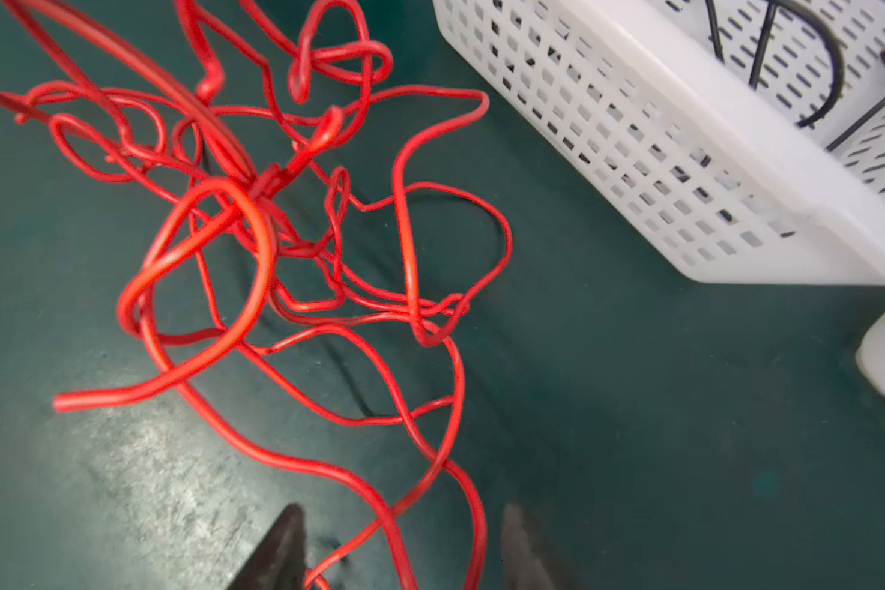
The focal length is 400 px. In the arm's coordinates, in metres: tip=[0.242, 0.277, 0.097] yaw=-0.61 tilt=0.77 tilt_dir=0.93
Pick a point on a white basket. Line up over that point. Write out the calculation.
White basket: pixel (521, 33)
Where the gripper would land: (392, 480)
Error right in the picture ≈ 0.050 m
Error up in the picture ≈ 0.161 m
Picture right, in the arm's axes = (cos(yaw), sin(yaw)) = (cos(-0.61), sin(-0.61)) = (0.820, -0.573)
Picture up, in the arm's axes = (-sin(yaw), cos(yaw)) = (0.573, 0.820)
Move = error right * picture right + error up * picture up = 0.050 * (0.820, -0.573) + 0.161 * (0.573, 0.820) = (0.133, 0.103) m
Goal = tip + move = (0.242, 0.277) + (0.133, 0.103) = (0.375, 0.380) m
Length of the move = sqrt(0.133^2 + 0.103^2) = 0.168 m
Lined up before moving (within 0.02 m)? 0.168 >= 0.02, so no
